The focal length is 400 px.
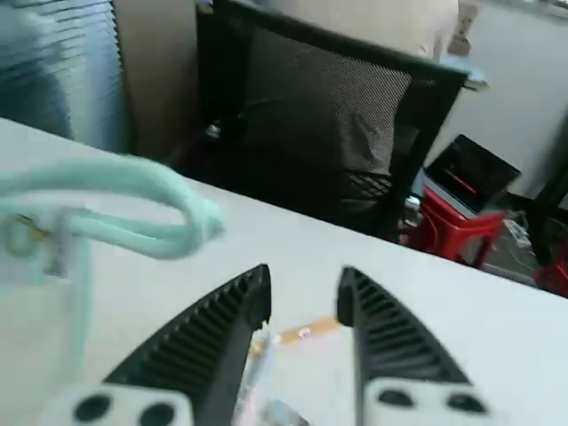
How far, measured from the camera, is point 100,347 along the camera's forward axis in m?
0.380

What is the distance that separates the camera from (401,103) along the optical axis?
0.742 metres

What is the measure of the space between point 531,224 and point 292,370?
7.000ft

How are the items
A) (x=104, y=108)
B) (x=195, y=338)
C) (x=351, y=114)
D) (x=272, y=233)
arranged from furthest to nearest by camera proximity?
1. (x=104, y=108)
2. (x=351, y=114)
3. (x=272, y=233)
4. (x=195, y=338)

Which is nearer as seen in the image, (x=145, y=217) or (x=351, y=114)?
(x=145, y=217)

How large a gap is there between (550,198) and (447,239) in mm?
1191

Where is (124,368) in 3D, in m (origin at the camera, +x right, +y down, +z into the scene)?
(-0.034, 0.031, 0.081)

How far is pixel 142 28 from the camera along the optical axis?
113.7 centimetres

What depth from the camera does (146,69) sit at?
1.195m

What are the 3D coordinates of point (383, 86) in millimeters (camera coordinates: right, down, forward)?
(166, -231, 731)

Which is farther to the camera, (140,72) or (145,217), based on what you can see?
(140,72)

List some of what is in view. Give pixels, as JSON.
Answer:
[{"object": "black mesh chair", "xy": [355, 116]}]

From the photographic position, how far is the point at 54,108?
0.981 metres

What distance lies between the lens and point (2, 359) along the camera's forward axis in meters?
0.352

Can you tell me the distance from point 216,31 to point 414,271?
1.275 meters

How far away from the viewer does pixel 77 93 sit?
1035 mm

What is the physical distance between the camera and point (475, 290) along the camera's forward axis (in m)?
0.551

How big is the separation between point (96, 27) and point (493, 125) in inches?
72.53
